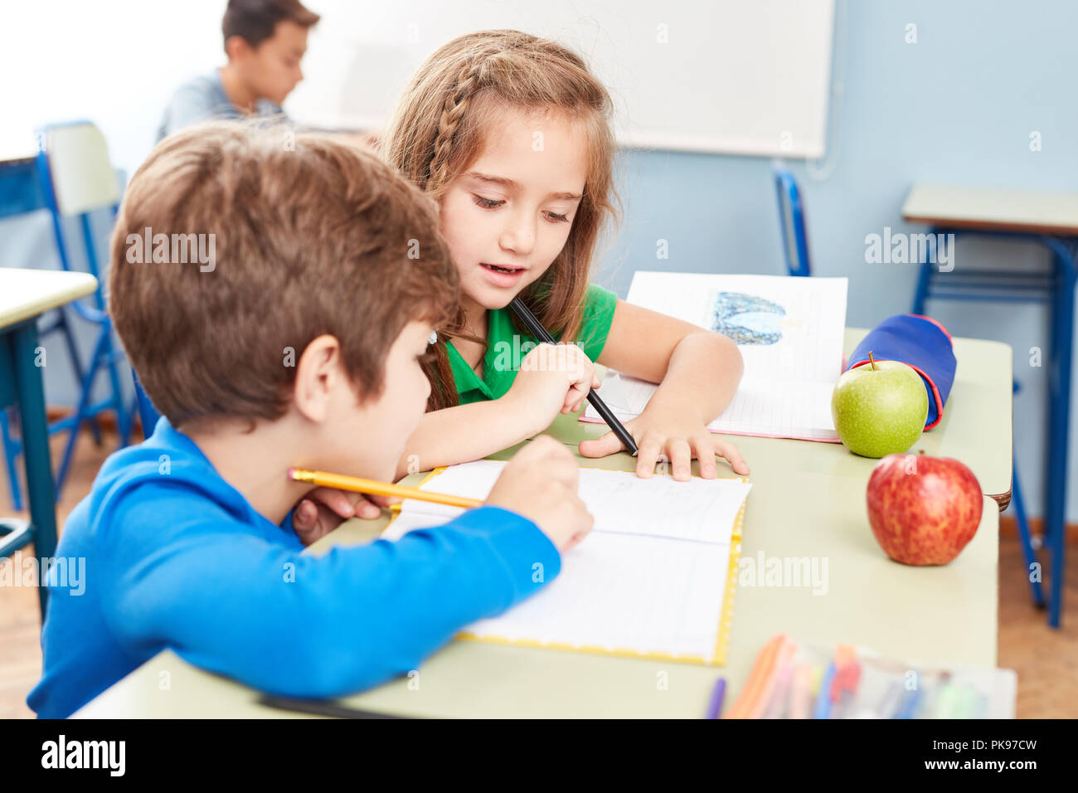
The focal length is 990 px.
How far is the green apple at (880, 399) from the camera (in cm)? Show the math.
Edge pixels: (869, 353), (869, 457)
Physical size ≈ 9.7 cm
Apparent size = 457 − 353 = 104 px
Distance = focal length × physical size / apparent size = 990 × 9.7 / 104 = 92.3 cm
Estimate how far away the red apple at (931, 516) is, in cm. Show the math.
Edge pixels: (867, 509), (983, 509)
Physical size ≈ 8.2 cm
Apparent size = 983 − 867 = 116 px
Distance = focal length × physical size / apparent size = 990 × 8.2 / 116 = 70.0 cm
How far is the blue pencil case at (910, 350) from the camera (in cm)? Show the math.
Edge pixels: (854, 349), (941, 419)
Physical size ≈ 12.1 cm
Apparent size = √((941 − 854)² + (419 − 349)²) = 112 px
Distance = focal length × physical size / apparent size = 990 × 12.1 / 112 = 107.0 cm
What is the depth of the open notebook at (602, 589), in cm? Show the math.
Edge pixels: (380, 536), (737, 570)
Physical size ≈ 25.1 cm
Apparent size = √((737 − 380)² + (570 − 536)²) = 359 px
Distance = focal length × physical size / apparent size = 990 × 25.1 / 359 = 69.2 cm
